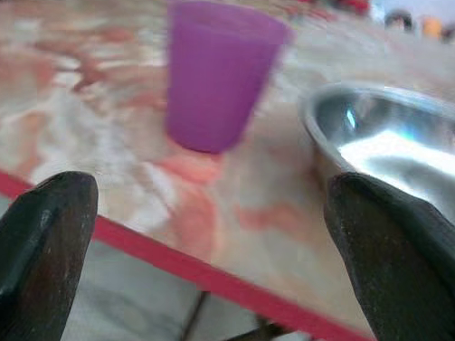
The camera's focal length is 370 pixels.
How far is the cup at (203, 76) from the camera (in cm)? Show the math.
Real size ≈ 5.9 cm
Opposite edges: (168, 75), (267, 79)
Size in the image = √((267 − 168)² + (79 − 75)²) = 99 px
Depth = focal length × real size / size in the image = 370 × 5.9 / 99 = 22.1 cm
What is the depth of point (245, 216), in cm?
20.1
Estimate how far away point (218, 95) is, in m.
0.216
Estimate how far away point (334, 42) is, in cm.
56.8
